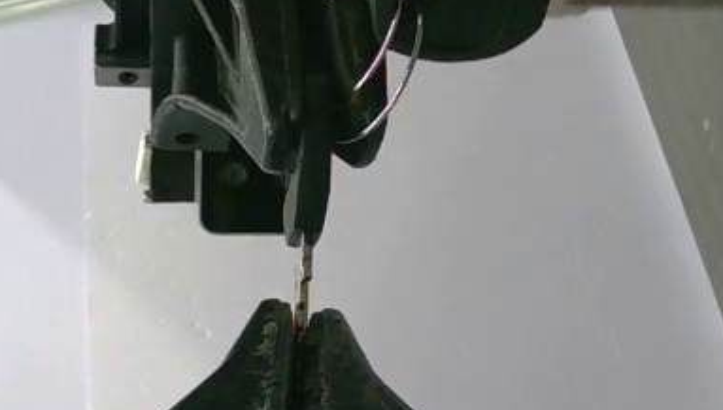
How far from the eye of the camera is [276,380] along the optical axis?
0.334 ft

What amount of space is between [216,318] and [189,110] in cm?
63.6

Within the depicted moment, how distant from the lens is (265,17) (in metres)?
0.14

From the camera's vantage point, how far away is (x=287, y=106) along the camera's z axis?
132 mm

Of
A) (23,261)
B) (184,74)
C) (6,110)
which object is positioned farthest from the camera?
(6,110)

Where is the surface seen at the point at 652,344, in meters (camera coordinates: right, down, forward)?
(0.250, 0.122, 0.722)

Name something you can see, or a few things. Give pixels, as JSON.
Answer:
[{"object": "key", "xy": [302, 274]}]

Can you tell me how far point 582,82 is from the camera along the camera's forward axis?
0.84 metres

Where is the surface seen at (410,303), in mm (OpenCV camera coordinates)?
(44, 92, 769)

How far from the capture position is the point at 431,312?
0.76 metres

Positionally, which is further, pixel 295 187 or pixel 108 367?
pixel 108 367

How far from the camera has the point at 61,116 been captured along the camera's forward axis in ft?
3.07

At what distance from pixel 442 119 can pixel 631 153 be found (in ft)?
0.61

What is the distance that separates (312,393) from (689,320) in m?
0.70

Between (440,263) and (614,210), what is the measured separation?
0.17 meters

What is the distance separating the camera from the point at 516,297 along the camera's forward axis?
0.76 meters

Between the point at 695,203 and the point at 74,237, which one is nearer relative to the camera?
the point at 695,203

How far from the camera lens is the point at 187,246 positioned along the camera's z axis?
84.2 cm
